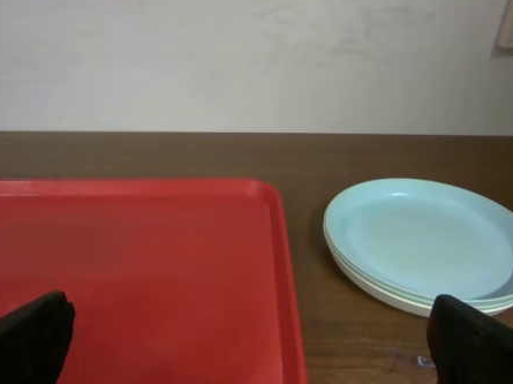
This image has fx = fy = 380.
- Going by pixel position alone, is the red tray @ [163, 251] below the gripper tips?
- No
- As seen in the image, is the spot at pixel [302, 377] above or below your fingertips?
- Below
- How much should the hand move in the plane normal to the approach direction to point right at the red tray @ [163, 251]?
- Left 8.4 cm; down 14.7 cm
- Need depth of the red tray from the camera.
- Roughly 36.3 cm
